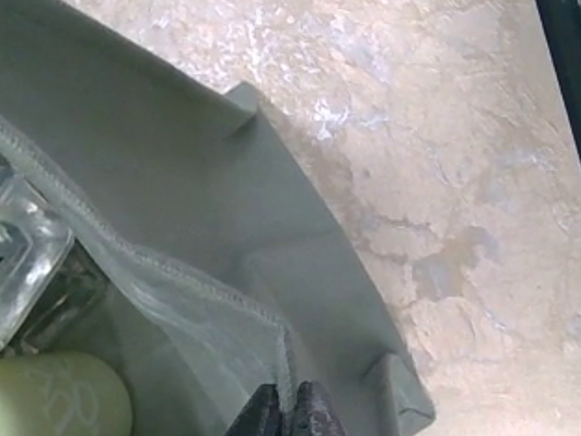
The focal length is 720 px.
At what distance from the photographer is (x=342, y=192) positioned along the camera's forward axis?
1.305 feet

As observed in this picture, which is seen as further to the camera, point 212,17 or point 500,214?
point 212,17

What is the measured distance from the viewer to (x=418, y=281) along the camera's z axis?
38.1 cm

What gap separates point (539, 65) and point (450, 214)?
0.09 metres

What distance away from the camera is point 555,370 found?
356mm

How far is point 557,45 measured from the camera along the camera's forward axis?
0.38 metres

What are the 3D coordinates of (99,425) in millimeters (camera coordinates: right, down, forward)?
(-100, 109, 376)

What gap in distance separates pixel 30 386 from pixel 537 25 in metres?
0.31

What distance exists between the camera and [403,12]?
400mm

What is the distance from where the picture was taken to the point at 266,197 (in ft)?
1.18

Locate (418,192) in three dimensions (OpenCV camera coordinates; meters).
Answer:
(0.069, -0.013, 0.386)

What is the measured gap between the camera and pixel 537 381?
0.36 metres

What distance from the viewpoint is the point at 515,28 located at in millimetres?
382

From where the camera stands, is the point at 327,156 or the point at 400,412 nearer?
the point at 400,412

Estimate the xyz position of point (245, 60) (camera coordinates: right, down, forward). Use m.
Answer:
(-0.025, -0.089, 0.423)

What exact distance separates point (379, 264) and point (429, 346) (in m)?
0.05

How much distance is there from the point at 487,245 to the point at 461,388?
0.08 meters

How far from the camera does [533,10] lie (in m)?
0.38

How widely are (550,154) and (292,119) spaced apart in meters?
0.14

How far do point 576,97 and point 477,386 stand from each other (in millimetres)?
159

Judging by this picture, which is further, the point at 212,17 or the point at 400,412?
the point at 212,17
